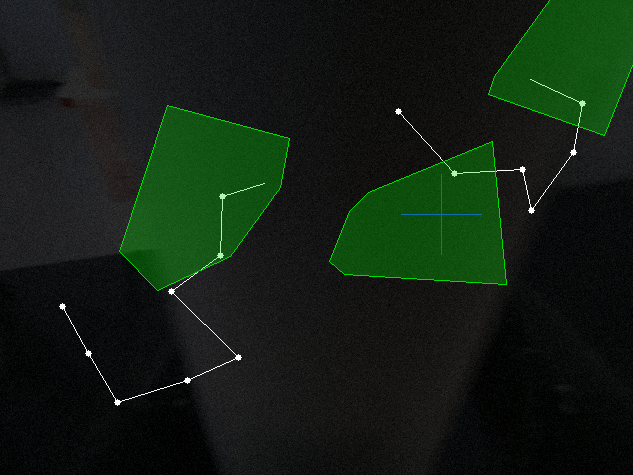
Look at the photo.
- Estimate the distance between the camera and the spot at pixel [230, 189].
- 45mm.
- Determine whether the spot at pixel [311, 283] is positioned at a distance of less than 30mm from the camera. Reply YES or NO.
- NO.
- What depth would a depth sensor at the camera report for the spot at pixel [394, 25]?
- 36mm.
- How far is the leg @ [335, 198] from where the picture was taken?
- 44mm.
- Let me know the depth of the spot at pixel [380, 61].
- 38mm.
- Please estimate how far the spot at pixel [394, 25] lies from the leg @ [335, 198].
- 18mm.
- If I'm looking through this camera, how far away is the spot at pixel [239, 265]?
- 51mm.
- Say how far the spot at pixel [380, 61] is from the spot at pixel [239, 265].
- 28mm.
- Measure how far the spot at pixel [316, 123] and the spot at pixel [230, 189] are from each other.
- 13mm.
